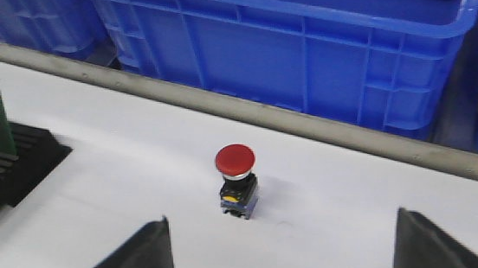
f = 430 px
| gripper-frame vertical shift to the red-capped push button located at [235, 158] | 9.4 cm down |
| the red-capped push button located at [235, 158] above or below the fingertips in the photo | above |
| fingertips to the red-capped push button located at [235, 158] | 28.8 cm |
